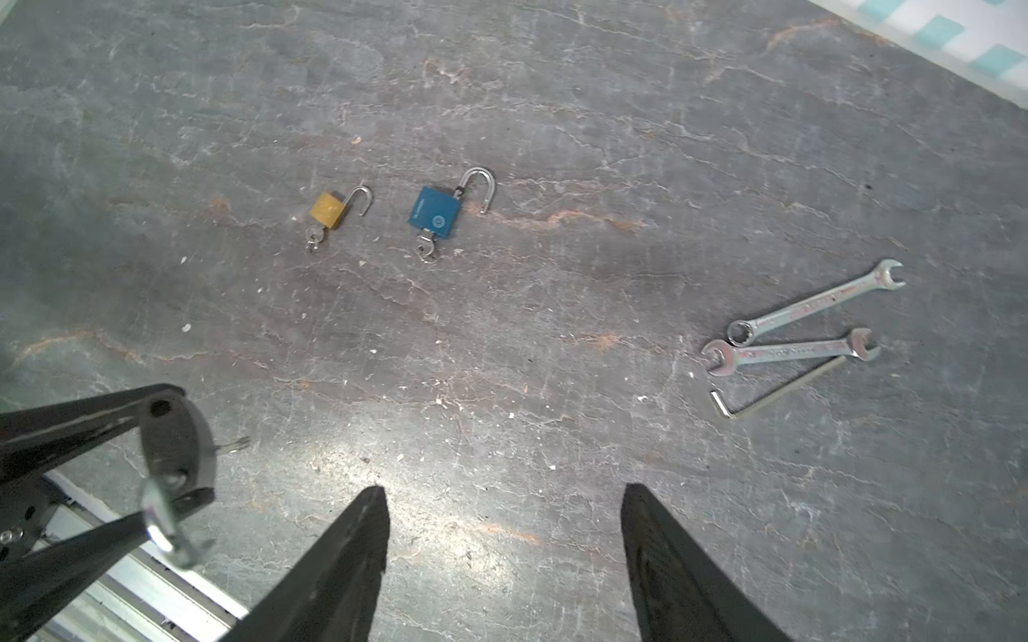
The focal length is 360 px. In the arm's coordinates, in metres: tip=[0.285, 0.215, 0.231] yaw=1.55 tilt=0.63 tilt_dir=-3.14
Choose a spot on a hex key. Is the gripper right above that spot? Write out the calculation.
Hex key: pixel (780, 390)
Spot straight below the gripper: (505, 413)
Gap right in the image ~ 0.236 m
Gap up in the image ~ 0.018 m
Image right, in the arm's axes = (cos(yaw), sin(yaw)) = (cos(1.55), sin(1.55)) = (0.021, 1.000)
Image up, in the arm's axes = (-sin(yaw), cos(yaw)) = (-1.000, 0.021)
Move = gap right * image right + gap up * image up = 0.236 * (0.021, 1.000) + 0.018 * (-1.000, 0.021) = (-0.013, 0.236) m
New position = tip + move = (0.285, 0.215) + (-0.013, 0.236) = (0.272, 0.451) m
Length of the move = sqrt((-0.013)**2 + 0.236**2) = 0.236 m
Lined up (within 0.02 m)? 0.236 >= 0.02, so no
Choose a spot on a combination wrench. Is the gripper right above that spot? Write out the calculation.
Combination wrench: pixel (812, 303)
Spot straight below the gripper: (505, 413)
Gap right in the image ~ 0.267 m
Gap up in the image ~ 0.088 m
Image right, in the arm's axes = (cos(yaw), sin(yaw)) = (cos(1.55), sin(1.55)) = (0.021, 1.000)
Image up, in the arm's axes = (-sin(yaw), cos(yaw)) = (-1.000, 0.021)
Move = gap right * image right + gap up * image up = 0.267 * (0.021, 1.000) + 0.088 * (-1.000, 0.021) = (-0.082, 0.269) m
New position = tip + move = (0.285, 0.215) + (-0.082, 0.269) = (0.203, 0.484) m
Length of the move = sqrt((-0.082)**2 + 0.269**2) = 0.281 m
Lined up (within 0.02 m)? 0.281 >= 0.02, so no
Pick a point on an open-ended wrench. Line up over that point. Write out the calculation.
Open-ended wrench: pixel (791, 351)
Spot straight below the gripper: (505, 413)
Gap right in the image ~ 0.246 m
Gap up in the image ~ 0.049 m
Image right, in the arm's axes = (cos(yaw), sin(yaw)) = (cos(1.55), sin(1.55)) = (0.021, 1.000)
Image up, in the arm's axes = (-sin(yaw), cos(yaw)) = (-1.000, 0.021)
Move = gap right * image right + gap up * image up = 0.246 * (0.021, 1.000) + 0.049 * (-1.000, 0.021) = (-0.044, 0.247) m
New position = tip + move = (0.285, 0.215) + (-0.044, 0.247) = (0.241, 0.462) m
Length of the move = sqrt((-0.044)**2 + 0.247**2) = 0.251 m
Already lined up (within 0.02 m)? 0.251 >= 0.02, so no
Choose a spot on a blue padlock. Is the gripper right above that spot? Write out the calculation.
Blue padlock: pixel (435, 212)
Spot straight below the gripper: (505, 413)
Gap right in the image ~ -0.062 m
Gap up in the image ~ 0.164 m
Image right, in the arm's axes = (cos(yaw), sin(yaw)) = (cos(1.55), sin(1.55)) = (0.021, 1.000)
Image up, in the arm's axes = (-sin(yaw), cos(yaw)) = (-1.000, 0.021)
Move = gap right * image right + gap up * image up = -0.062 * (0.021, 1.000) + 0.164 * (-1.000, 0.021) = (-0.165, -0.059) m
New position = tip + move = (0.285, 0.215) + (-0.165, -0.059) = (0.120, 0.156) m
Length of the move = sqrt((-0.165)**2 + (-0.059)**2) = 0.175 m
Lined up (within 0.02 m)? 0.175 >= 0.02, so no
